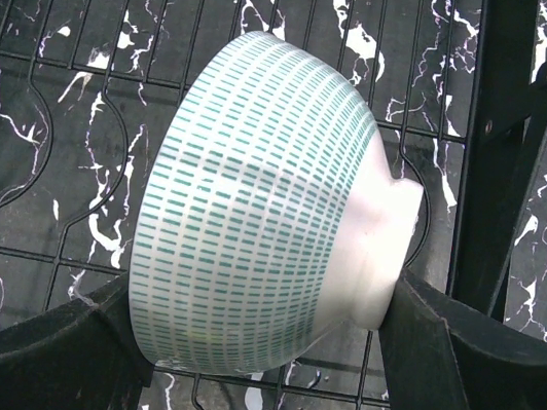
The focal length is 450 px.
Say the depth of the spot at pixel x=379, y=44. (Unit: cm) Approximately 24.1 centimetres.
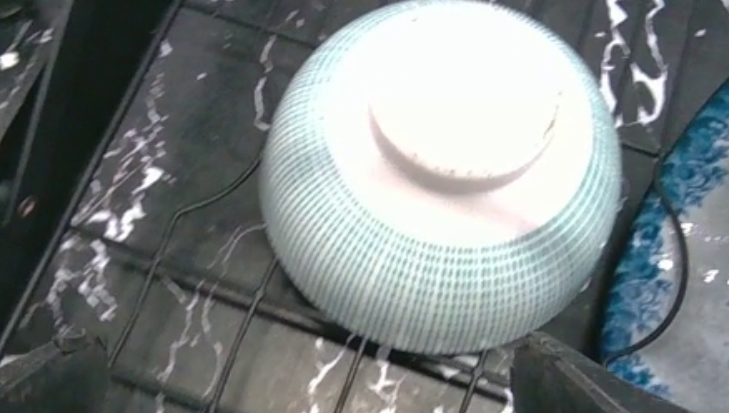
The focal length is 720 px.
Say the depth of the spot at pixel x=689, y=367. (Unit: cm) Approximately 21.6 centimetres.
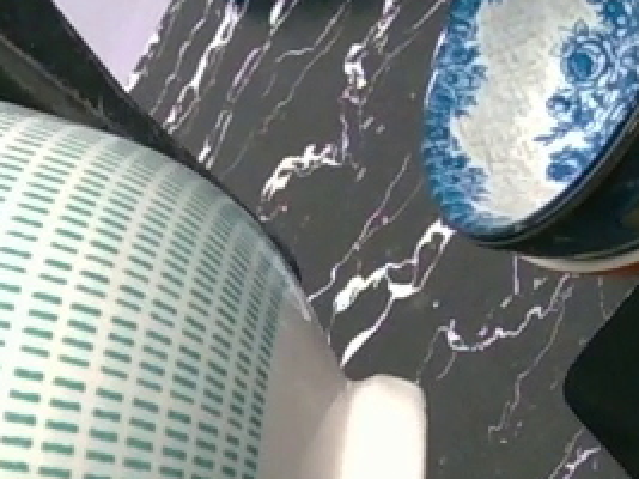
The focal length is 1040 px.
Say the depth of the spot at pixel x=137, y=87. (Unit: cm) Approximately 76.4 centimetres.
